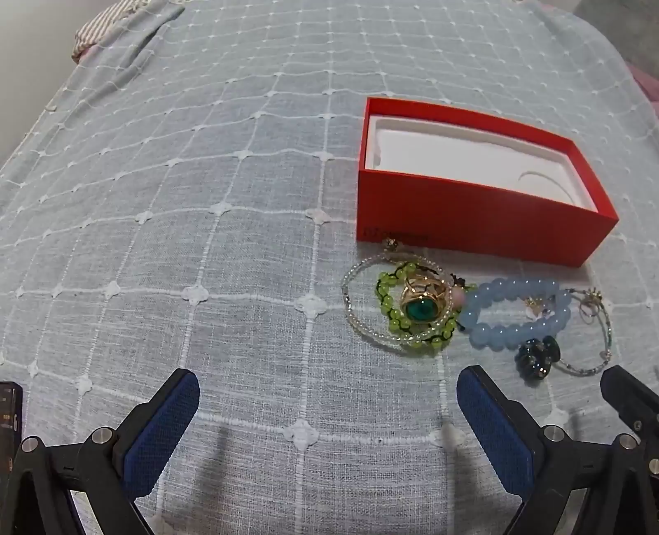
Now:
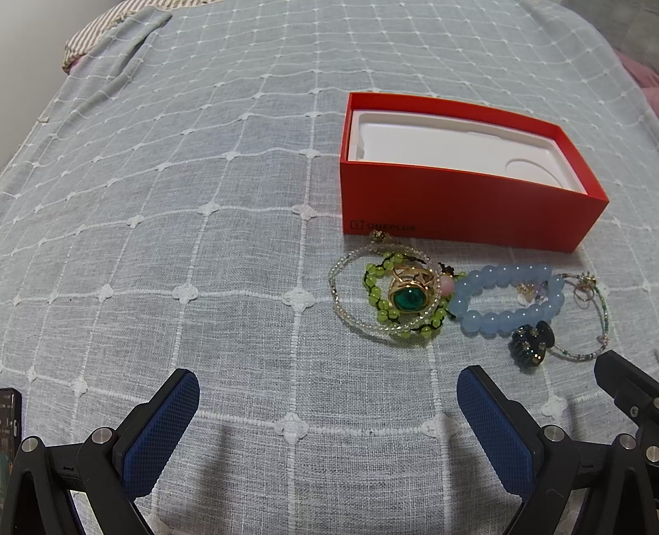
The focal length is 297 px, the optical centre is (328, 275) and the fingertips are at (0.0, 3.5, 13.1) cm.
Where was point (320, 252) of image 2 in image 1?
[333, 258]
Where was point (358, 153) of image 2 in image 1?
[375, 160]
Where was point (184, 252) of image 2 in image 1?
[194, 253]
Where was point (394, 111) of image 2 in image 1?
[411, 118]
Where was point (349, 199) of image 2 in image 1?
[364, 207]
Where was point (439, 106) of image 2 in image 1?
[454, 115]
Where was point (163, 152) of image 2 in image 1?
[173, 147]
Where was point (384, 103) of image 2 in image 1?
[400, 110]
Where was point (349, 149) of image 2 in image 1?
[367, 156]
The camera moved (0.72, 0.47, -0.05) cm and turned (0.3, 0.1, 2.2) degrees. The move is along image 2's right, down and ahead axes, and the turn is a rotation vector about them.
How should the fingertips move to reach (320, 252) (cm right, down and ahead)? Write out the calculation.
Same point in image 1: (333, 258)
Lens distortion: small
With the camera's turn undone = (333, 258) rotated by (-0.3, -0.1, -2.2) degrees = (332, 259)
Disparity in x = 332 - 320 = 12 px
Pixels from centre = 332 - 328 = 4 px
Depth = (focal length · move right - pixels from centre · move ahead) / disparity = (297 · 0.72 - 4 · (-0.05)) / 12 = (213.84 - (-0.2)) / 12 = 214.04 / 12 = 17.8 cm
Right of the camera = (x - centre x) · depth / focal length = (320 - 328) · 17.8 / 297 = -0.5 cm
Down from the camera = (y - centre y) · depth / focal length = (252 - 275) · 17.8 / 297 = -1.4 cm
From the fingertips = (right, down, depth) - fingertips = (-0.5, -1.4, 17.8) - (0.0, 3.5, 13.1) = (-0.5, -4.9, 4.7) cm
Between the fingers? no
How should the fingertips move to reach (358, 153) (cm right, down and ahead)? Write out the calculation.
Same point in image 1: (375, 160)
Lens distortion: small
With the camera's turn undone = (375, 160) rotated by (-0.3, -0.1, -2.2) degrees = (370, 160)
Disparity in x = 370 - 358 = 12 px
Pixels from centre = 370 - 328 = 42 px
Depth = (focal length · move right - pixels from centre · move ahead) / disparity = (297 · 0.72 - 42 · (-0.05)) / 12 = (213.84 - (-2.1)) / 12 = 215.94 / 12 = 18.0 cm
Right of the camera ≈ 2.0 cm
Down from the camera ≈ -7.9 cm
From the fingertips = (right, down, depth) - fingertips = (2.0, -7.9, 18.0) - (0.0, 3.5, 13.1) = (2.0, -11.4, 4.9) cm
Between the fingers? no
